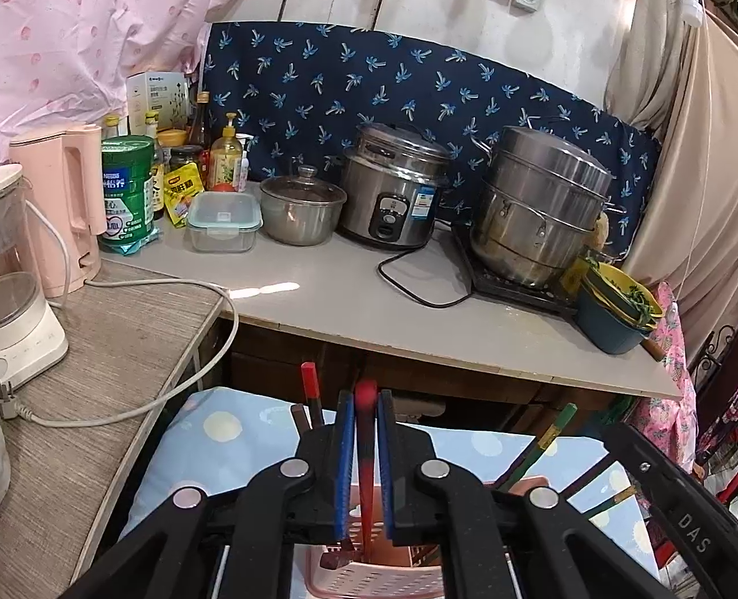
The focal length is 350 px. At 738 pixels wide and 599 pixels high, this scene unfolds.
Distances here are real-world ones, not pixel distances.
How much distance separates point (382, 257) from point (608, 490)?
2.091 ft

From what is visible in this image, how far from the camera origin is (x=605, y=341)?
66.0 centimetres

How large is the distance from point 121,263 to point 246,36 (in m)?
0.731

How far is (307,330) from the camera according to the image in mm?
509

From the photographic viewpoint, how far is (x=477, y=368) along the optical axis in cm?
54.0

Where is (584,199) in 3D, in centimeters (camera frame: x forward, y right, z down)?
(60.2, 44.1, -20.7)

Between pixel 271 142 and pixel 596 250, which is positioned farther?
pixel 271 142

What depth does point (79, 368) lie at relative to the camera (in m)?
0.297

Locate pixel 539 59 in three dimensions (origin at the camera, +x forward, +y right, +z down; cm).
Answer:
(82.0, 53.9, -76.4)

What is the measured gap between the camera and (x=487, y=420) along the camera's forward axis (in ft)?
3.018

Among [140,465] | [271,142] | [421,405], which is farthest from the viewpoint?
[421,405]

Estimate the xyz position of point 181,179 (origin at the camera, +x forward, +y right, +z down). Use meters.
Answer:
(0.685, -0.426, -0.276)

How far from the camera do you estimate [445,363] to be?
53.4 cm

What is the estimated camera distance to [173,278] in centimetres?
47.7

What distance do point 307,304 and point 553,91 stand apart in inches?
35.36

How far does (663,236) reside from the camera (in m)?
0.822

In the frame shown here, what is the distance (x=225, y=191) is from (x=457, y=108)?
64.4 centimetres

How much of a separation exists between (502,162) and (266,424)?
2.142ft

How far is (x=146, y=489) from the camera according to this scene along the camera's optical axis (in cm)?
27.4

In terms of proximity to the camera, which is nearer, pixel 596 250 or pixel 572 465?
pixel 572 465

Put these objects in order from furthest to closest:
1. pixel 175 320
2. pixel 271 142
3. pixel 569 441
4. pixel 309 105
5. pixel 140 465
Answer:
pixel 271 142
pixel 309 105
pixel 569 441
pixel 175 320
pixel 140 465

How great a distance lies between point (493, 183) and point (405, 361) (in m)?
0.417

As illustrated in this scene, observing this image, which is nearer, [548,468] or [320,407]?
[320,407]
